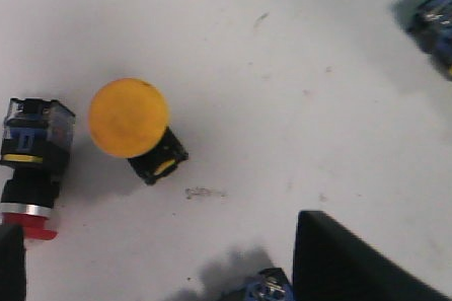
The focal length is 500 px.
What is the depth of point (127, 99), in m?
0.236
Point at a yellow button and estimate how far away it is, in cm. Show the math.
Position in the image: (128, 110)
Opposite edges: (99, 146), (156, 89)
Span in the image = sqrt((156 - 99)^2 + (146 - 89)^2) = 81 px
Real span ≈ 3.9 cm
Depth = focal length * real span / span in the image = 500 * 3.9 / 81 = 24.1 cm
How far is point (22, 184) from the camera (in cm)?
27.4
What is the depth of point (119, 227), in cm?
29.0
